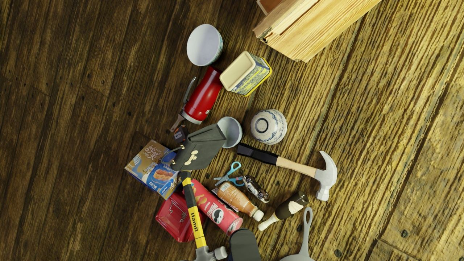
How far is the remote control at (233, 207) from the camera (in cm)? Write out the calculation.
Edge pixels: (213, 189), (239, 211)
Physical size parallel to the image plane ≈ 11.6 cm
Apparent size = √((239 − 213)² + (211 − 189)²) = 34 px
Focal length ≈ 330 px
Distance from the camera = focal length × physical size ÷ apparent size = 330 × 11.6 ÷ 34 = 112.6 cm
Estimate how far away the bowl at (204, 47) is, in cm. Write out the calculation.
Edge pixels: (204, 23), (204, 66)
Physical size parallel to the image plane ≈ 14.9 cm
Apparent size = 66 − 23 = 43 px
Distance from the camera = focal length × physical size ÷ apparent size = 330 × 14.9 ÷ 43 = 114.3 cm
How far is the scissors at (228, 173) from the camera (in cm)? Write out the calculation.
Edge pixels: (213, 178), (242, 178)
Physical size parallel to the image plane ≈ 9.9 cm
Apparent size = 242 − 213 = 29 px
Distance from the camera = focal length × physical size ÷ apparent size = 330 × 9.9 ÷ 29 = 112.7 cm
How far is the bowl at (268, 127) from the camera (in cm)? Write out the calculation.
Edge pixels: (250, 126), (287, 126)
Physical size parallel to the image plane ≈ 11.4 cm
Apparent size = 287 − 250 = 37 px
Distance from the camera = focal length × physical size ÷ apparent size = 330 × 11.4 ÷ 37 = 101.7 cm
